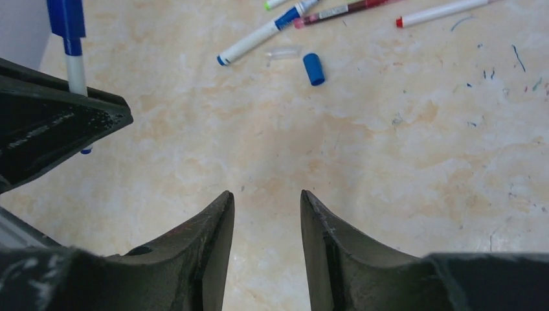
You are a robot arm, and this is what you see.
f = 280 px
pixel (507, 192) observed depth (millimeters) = 212
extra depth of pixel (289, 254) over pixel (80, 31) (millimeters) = 122
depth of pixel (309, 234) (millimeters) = 107
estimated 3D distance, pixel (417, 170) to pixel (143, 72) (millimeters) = 383
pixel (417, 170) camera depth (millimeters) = 240
